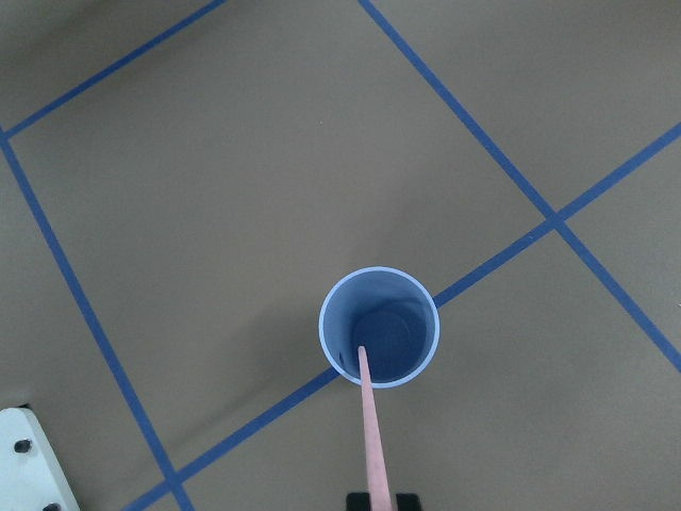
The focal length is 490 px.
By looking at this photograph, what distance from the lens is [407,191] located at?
0.456 metres

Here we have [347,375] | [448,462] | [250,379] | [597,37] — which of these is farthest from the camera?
[597,37]

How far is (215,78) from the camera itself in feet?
1.669

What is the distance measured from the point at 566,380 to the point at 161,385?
0.344m

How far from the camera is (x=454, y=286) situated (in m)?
0.429

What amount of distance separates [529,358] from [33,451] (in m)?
0.427

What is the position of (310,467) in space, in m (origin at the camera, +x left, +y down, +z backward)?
(0.026, 0.176, -0.404)

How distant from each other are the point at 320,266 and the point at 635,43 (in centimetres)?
37.0

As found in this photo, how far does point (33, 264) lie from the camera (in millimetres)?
477

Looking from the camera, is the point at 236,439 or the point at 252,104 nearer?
the point at 236,439

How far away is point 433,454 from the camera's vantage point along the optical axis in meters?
0.397

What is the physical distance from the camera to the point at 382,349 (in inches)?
16.60

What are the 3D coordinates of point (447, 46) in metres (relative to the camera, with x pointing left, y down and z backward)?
(-0.105, -0.207, -0.490)

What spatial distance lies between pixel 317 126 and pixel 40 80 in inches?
12.33

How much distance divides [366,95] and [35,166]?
0.346 metres

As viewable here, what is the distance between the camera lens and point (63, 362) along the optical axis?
448 millimetres

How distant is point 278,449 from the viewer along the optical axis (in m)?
0.410

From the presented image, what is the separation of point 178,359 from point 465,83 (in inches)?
14.69

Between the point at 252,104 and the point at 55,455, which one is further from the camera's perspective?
the point at 252,104

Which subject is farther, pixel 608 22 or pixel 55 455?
pixel 608 22

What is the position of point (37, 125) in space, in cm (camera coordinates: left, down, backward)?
(32.1, -13.6, -51.7)

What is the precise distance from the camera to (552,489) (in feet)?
1.250

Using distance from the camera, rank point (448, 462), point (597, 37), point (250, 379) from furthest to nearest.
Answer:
point (597, 37) → point (250, 379) → point (448, 462)
